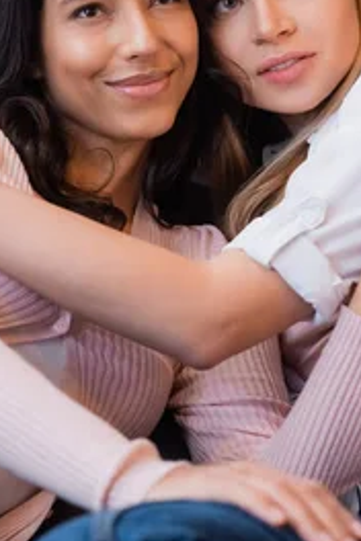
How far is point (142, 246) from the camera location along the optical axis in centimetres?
118

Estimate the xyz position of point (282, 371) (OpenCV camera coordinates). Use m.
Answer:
(0.12, 0.12, 1.48)

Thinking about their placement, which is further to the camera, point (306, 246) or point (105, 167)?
point (105, 167)

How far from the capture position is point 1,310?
1269 millimetres

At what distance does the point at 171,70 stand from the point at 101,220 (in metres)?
0.19

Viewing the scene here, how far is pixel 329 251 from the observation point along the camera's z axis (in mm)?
1218

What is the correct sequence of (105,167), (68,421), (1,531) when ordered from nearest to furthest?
(68,421) < (1,531) < (105,167)

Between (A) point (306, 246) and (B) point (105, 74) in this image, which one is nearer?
(A) point (306, 246)

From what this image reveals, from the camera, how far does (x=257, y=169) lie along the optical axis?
5.41ft

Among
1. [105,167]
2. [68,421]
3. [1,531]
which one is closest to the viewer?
[68,421]

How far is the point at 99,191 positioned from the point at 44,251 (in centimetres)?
35

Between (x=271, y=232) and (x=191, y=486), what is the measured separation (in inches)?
11.9

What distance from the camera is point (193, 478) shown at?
3.23ft

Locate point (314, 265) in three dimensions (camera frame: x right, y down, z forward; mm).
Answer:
(125, -5, 1200)

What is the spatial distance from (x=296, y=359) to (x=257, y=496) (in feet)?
1.72

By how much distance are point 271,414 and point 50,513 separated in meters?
0.26

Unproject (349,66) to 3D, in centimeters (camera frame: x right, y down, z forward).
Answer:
(20, -24, 148)

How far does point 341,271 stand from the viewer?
48.7 inches

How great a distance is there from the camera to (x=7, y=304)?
1.27 meters

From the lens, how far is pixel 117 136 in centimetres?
147

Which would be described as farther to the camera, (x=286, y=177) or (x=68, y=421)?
(x=286, y=177)

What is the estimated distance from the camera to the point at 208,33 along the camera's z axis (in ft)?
5.06

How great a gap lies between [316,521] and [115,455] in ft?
0.52
